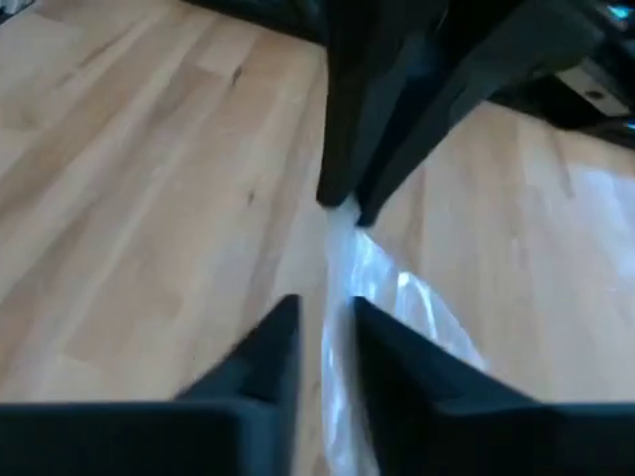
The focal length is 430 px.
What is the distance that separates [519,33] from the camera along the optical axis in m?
0.12

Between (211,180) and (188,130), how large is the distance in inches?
2.00

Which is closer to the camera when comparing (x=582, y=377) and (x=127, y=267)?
(x=127, y=267)

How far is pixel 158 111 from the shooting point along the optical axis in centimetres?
30.8

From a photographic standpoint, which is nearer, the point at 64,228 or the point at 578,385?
the point at 64,228

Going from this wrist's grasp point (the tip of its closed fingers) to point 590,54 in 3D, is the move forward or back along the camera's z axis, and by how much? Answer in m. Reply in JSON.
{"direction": "forward", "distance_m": 0.030}

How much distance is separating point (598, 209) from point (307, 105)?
0.26 metres

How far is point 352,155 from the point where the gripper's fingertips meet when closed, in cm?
4.4

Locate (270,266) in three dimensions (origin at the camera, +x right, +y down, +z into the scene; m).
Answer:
(-0.028, 0.017, 0.253)

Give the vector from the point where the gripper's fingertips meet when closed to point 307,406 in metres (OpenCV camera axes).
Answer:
(-0.008, 0.064, 0.101)

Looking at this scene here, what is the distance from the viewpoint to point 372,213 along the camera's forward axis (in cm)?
13.3

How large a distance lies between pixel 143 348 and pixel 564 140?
0.41 meters

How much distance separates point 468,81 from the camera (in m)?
0.12

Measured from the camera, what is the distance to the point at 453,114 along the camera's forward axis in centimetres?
12.9

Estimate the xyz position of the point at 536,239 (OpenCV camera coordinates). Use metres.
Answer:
(0.161, 0.001, 0.327)

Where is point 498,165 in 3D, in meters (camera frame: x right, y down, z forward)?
(0.151, -0.061, 0.370)

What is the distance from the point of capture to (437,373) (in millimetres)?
68

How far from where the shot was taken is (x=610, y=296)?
310mm

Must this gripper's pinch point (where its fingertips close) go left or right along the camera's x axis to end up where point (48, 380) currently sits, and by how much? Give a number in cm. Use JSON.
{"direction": "left", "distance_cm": 12.5}

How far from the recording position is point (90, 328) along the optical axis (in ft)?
0.67

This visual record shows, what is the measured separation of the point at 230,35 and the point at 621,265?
0.38 m

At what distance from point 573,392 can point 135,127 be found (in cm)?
32.4

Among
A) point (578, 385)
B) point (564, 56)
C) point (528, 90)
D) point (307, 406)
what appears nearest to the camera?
point (564, 56)

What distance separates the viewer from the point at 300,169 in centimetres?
30.8

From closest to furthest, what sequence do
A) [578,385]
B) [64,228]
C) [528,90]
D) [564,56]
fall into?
[564,56] < [528,90] < [64,228] < [578,385]

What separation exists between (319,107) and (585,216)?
23.3 centimetres

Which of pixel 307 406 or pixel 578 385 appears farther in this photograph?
pixel 578 385
